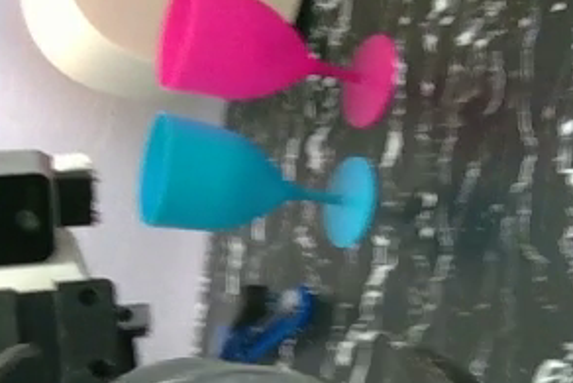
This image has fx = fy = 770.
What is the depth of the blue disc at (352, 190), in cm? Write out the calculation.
Real span: about 7.4 cm
Opposite edges: (344, 248), (357, 157)
Span in pixels = sqrt((357 - 344)^2 + (248 - 157)^2) = 92 px
Depth = focal length * real span / span in pixels = 770 * 7.4 / 92 = 61.9 cm
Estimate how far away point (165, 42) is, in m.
0.592
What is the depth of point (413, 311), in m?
0.532
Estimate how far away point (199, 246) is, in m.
0.959
